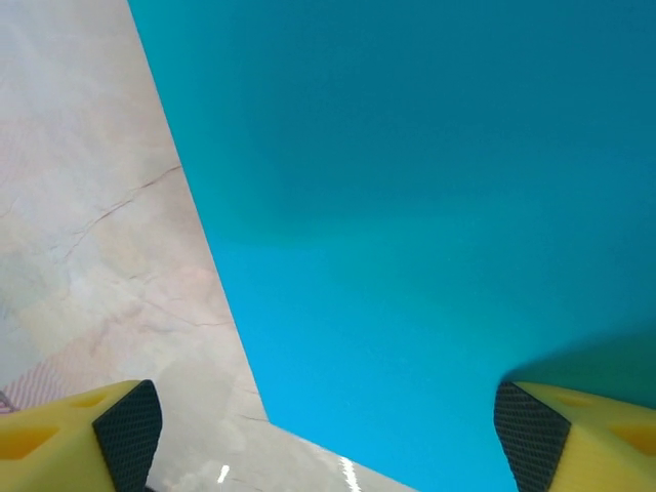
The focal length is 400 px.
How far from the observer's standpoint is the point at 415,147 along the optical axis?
71mm

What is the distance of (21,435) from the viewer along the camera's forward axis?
0.07 meters

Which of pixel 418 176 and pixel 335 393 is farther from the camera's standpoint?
pixel 335 393

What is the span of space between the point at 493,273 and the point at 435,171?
0.88 inches

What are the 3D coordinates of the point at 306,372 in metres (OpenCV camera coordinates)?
(-0.005, 0.039, 0.126)

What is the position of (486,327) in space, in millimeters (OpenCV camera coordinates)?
(34, 16, 83)

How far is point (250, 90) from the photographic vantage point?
0.08 metres

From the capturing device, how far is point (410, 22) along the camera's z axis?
0.200 ft

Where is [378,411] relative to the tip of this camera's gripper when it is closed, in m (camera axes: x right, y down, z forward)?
(0.015, 0.013, 0.024)

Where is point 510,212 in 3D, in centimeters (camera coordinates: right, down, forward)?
(3.2, -0.6, 6.8)

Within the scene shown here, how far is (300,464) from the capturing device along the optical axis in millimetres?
166

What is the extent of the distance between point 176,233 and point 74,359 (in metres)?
0.20

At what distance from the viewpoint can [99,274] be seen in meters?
0.17

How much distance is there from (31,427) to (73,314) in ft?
0.56

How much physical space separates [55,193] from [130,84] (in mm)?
79

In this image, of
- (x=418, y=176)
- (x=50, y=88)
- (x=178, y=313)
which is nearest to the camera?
(x=418, y=176)

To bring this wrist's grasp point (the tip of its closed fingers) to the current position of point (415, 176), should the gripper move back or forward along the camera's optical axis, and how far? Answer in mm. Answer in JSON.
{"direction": "back", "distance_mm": 19}

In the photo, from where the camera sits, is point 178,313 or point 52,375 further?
point 52,375

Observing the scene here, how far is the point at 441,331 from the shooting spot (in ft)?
0.29

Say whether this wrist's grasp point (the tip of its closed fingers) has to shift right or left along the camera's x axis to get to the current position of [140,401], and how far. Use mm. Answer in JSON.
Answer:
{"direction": "left", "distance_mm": 40}

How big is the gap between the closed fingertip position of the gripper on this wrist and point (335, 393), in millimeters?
32

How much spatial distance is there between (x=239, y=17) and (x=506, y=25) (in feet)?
0.15

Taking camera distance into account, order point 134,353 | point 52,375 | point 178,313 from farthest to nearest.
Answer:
point 52,375
point 134,353
point 178,313

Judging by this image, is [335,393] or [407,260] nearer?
[407,260]

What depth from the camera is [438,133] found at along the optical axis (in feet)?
0.22

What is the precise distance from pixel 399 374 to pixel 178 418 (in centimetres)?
16.1

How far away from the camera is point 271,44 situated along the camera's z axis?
0.07 meters
